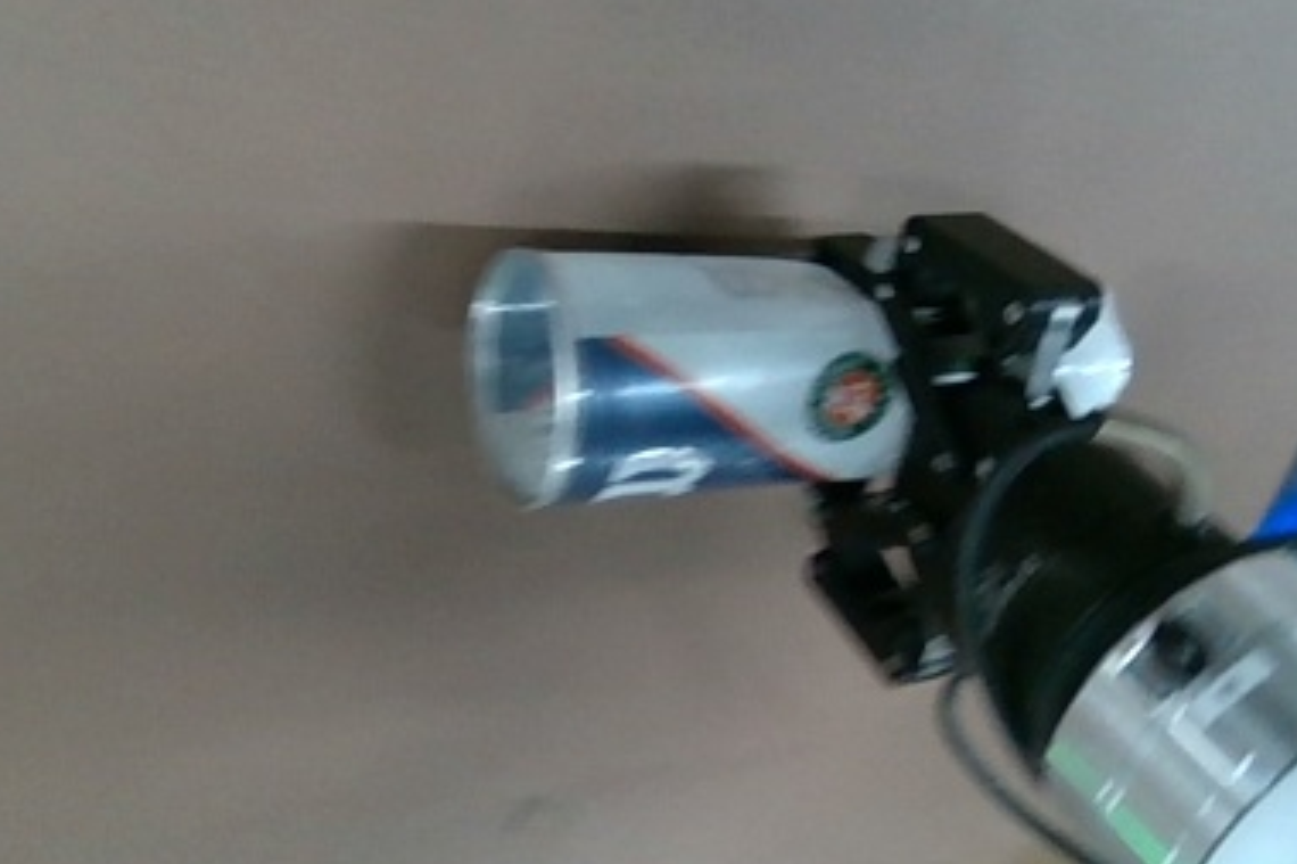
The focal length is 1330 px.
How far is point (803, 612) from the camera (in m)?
0.54
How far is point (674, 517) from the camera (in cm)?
49.2
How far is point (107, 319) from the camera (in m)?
0.37
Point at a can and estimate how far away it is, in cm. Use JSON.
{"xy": [629, 373], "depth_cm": 34.6}
